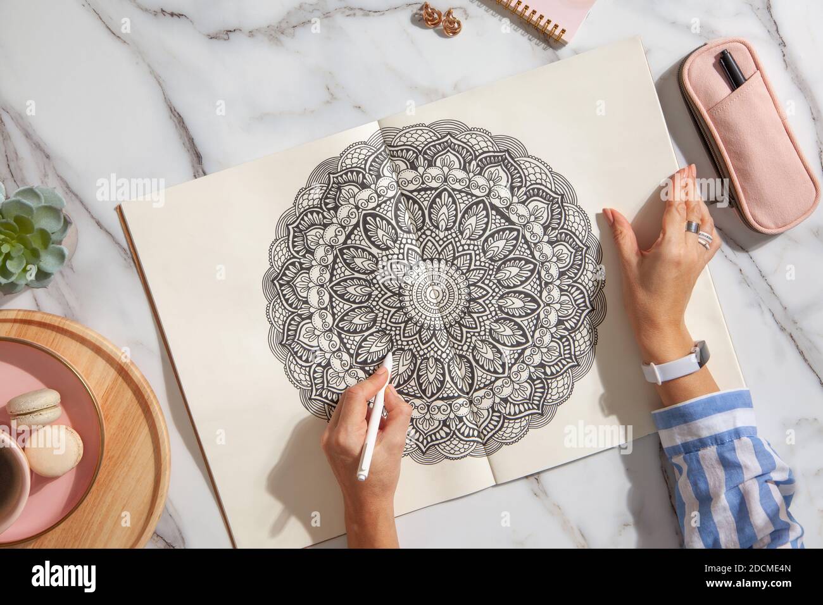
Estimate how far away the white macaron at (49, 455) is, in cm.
58.8
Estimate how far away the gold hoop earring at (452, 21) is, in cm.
66.5
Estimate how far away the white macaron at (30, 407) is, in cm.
57.7
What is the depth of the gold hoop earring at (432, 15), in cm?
66.3
